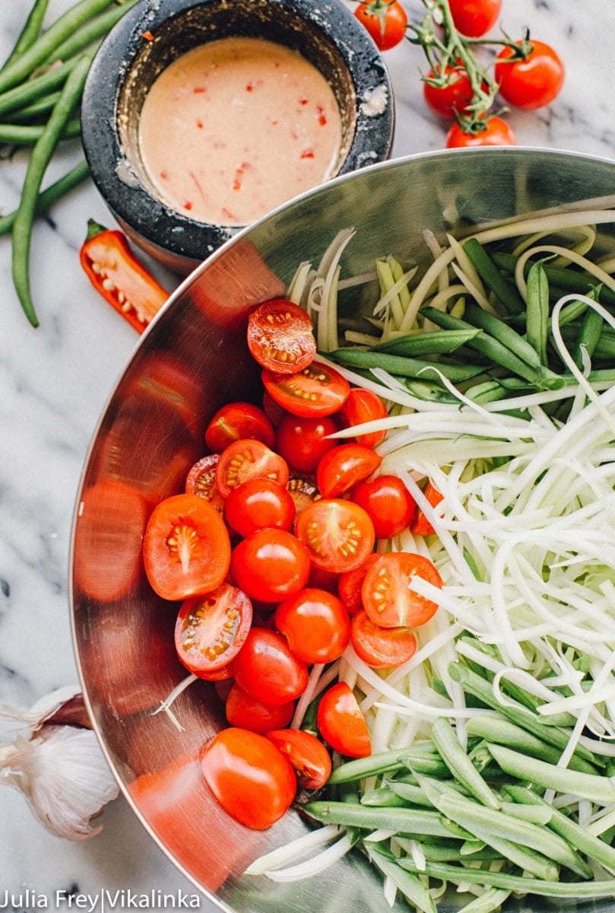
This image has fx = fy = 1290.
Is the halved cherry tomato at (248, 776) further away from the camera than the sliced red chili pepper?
Nope
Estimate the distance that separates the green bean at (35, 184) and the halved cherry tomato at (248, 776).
24.6 centimeters
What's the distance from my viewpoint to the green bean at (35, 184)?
51.5 centimeters
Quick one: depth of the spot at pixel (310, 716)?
46.5 centimeters
